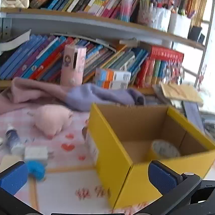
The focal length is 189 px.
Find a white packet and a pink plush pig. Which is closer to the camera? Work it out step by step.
White packet: at (36, 152), depth ≈ 39.4 cm
Pink plush pig: at (52, 119), depth ≈ 47.5 cm
Comparison: 39.4 < 47.5
Answer: white packet
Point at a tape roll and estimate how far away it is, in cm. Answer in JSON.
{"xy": [165, 148], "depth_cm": 44.8}
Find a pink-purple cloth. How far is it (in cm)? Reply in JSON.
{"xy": [62, 94], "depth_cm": 61.2}
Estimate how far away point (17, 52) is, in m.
0.67
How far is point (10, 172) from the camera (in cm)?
10.8
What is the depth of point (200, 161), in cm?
32.4
